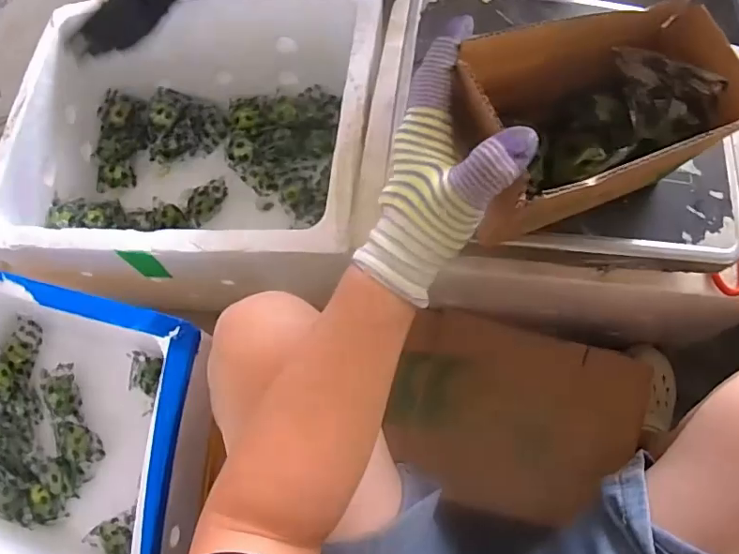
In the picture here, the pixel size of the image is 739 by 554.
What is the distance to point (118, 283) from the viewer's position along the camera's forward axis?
707 mm

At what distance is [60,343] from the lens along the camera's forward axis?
83.8cm

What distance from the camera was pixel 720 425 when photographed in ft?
1.290

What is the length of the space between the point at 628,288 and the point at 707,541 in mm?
292

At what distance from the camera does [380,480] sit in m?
0.464

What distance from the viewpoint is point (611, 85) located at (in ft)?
1.355

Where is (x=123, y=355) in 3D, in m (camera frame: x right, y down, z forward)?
(-0.369, 0.110, 0.793)

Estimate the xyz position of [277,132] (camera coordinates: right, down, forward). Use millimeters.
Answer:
(-151, -227, 889)

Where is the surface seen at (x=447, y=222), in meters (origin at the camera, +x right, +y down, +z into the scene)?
(0.043, -0.030, 0.313)

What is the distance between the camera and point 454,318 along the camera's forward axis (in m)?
0.696

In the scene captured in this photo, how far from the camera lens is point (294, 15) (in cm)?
71.5

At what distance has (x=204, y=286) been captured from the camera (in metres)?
0.691

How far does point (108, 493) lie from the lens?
0.782 m
